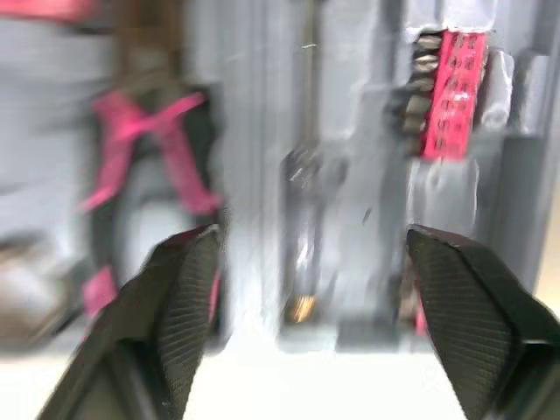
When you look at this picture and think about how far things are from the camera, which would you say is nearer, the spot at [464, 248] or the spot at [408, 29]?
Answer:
spot at [464, 248]
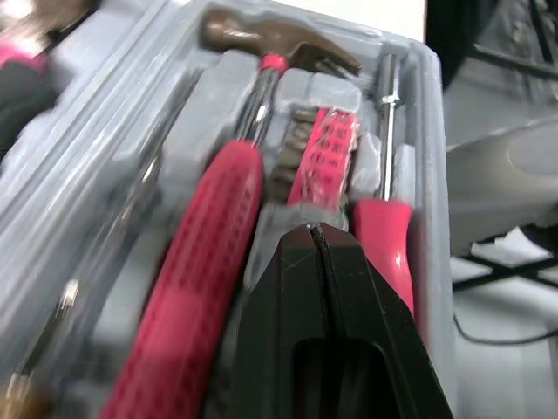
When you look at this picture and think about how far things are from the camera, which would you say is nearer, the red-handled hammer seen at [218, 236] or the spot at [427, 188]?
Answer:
red-handled hammer seen at [218, 236]
